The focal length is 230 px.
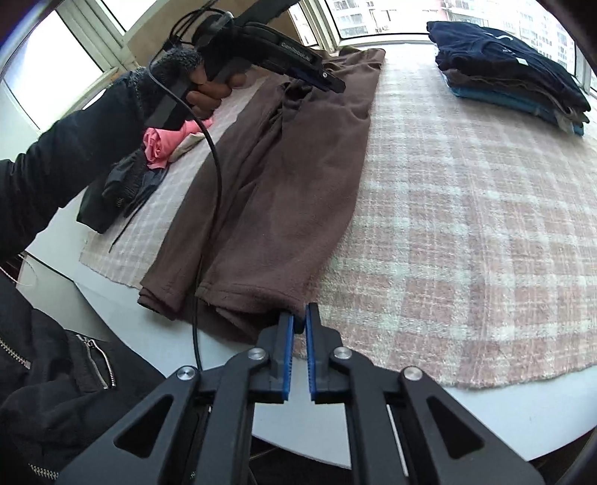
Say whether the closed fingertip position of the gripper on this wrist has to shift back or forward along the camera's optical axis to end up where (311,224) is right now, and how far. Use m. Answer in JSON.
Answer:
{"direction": "forward", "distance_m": 0.056}

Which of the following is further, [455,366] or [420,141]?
[420,141]

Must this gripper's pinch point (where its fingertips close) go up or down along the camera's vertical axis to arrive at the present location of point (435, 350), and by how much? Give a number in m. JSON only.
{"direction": "down", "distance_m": 0.030}

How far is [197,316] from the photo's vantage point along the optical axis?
8.44 inches

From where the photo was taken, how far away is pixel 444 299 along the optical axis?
0.447 feet

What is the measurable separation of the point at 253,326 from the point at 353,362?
105 mm

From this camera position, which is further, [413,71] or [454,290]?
[413,71]

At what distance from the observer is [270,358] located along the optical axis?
0.081m

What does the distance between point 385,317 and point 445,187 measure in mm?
127

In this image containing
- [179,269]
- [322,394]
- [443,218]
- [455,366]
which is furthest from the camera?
[179,269]

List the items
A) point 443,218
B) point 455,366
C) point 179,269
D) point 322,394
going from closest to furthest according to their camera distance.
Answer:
point 322,394, point 455,366, point 443,218, point 179,269

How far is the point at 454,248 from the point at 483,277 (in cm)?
3.3

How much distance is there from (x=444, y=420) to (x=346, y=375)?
0.039 meters

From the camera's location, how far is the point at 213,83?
0.174 meters

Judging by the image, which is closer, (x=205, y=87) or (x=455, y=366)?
(x=455, y=366)

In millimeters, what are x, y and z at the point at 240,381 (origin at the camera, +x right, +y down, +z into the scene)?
(-18, 42, 64)

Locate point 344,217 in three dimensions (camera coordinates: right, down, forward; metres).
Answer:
(0.039, -0.029, 0.189)

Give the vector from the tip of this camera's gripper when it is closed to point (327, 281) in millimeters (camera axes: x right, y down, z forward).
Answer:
(23, -13, 53)

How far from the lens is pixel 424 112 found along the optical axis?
0.708 ft

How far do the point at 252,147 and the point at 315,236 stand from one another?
0.529 feet

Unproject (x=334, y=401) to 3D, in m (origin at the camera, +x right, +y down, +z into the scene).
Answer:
(0.013, 0.052, 0.067)

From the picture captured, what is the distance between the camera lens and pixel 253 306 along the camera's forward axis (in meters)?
0.155

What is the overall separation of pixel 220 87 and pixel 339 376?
0.839ft

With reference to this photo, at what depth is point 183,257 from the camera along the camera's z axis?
22.6 cm

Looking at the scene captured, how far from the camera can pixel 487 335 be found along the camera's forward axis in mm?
110

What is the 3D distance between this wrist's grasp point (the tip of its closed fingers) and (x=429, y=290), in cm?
9.5

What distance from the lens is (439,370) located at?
0.386 ft
